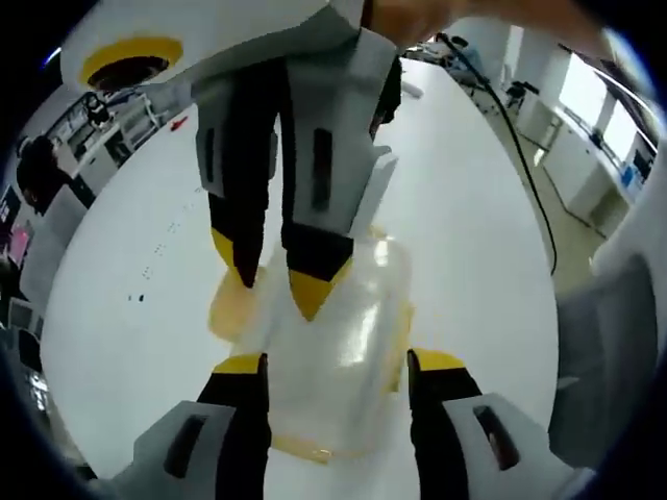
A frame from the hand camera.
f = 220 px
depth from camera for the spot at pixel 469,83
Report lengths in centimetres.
About 262.1 cm.

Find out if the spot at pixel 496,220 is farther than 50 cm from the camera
no

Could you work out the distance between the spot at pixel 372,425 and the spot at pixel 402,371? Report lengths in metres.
Roughly 0.061 m.

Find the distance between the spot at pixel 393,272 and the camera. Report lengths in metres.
It's about 0.237 m away.

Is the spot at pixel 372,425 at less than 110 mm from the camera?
no

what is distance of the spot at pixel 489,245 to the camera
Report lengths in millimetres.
254 mm or so.

